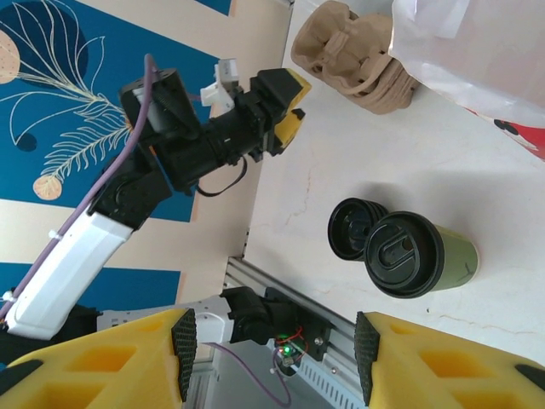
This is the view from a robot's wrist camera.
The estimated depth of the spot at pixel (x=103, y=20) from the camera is 68.6 centimeters.
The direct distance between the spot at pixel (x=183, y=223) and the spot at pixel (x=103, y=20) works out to 46.8 centimeters.
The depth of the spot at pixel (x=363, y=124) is 56.4 centimeters.
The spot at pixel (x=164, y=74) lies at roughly 33.7 centimeters from the camera.
